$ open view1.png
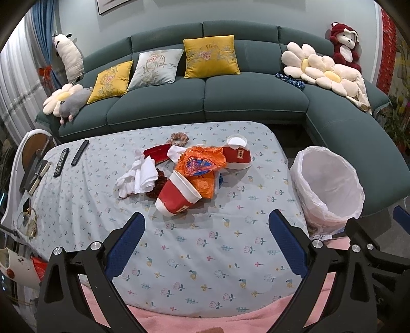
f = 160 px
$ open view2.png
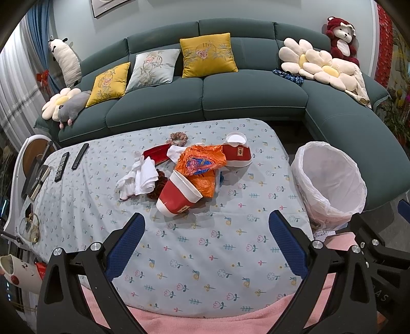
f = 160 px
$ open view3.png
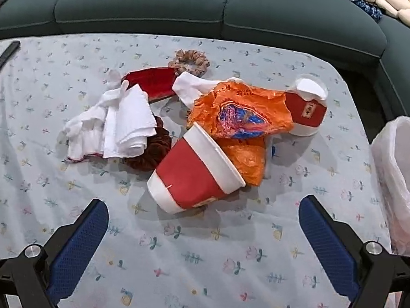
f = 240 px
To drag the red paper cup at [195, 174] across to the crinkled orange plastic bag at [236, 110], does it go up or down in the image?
Up
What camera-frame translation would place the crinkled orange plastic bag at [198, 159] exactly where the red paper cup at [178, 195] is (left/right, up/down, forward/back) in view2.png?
1.5 inches left, 3.0 inches down, 2.3 inches back
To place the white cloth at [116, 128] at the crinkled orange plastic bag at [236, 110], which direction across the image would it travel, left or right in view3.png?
Right
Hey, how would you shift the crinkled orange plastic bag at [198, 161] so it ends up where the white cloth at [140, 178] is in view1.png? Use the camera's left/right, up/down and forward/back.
5.9 inches left, 1.7 inches down, 0.2 inches forward
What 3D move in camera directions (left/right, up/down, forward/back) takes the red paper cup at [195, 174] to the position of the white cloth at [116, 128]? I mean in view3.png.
4.0 inches left, 1.9 inches up, 2.1 inches forward
